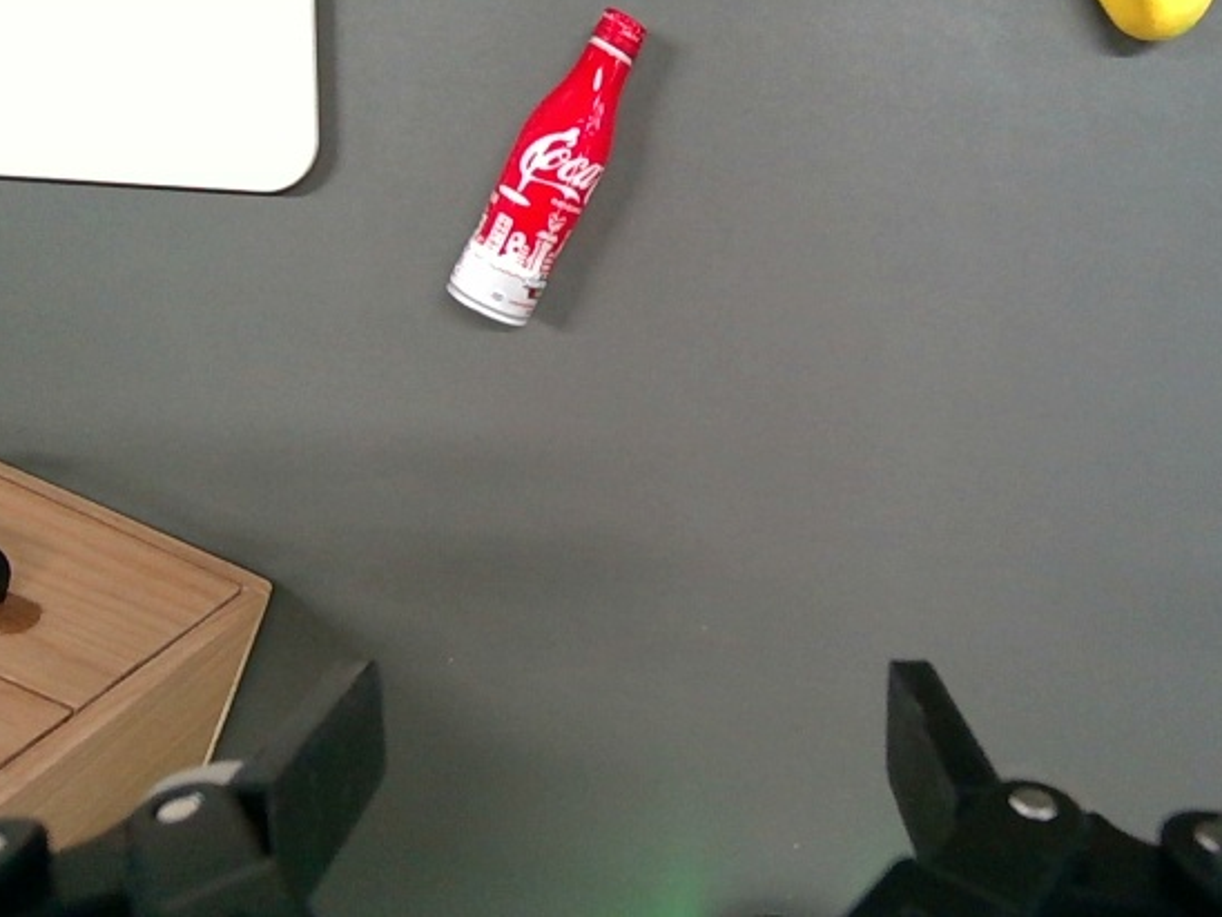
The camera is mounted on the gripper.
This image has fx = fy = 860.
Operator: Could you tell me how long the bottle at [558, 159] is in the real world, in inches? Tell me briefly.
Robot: Best guess, 7.6 in.
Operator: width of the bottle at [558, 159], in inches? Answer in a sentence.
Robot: That'd be about 1.9 in.
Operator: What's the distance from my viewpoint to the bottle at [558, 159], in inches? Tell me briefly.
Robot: About 19.2 in from the camera.
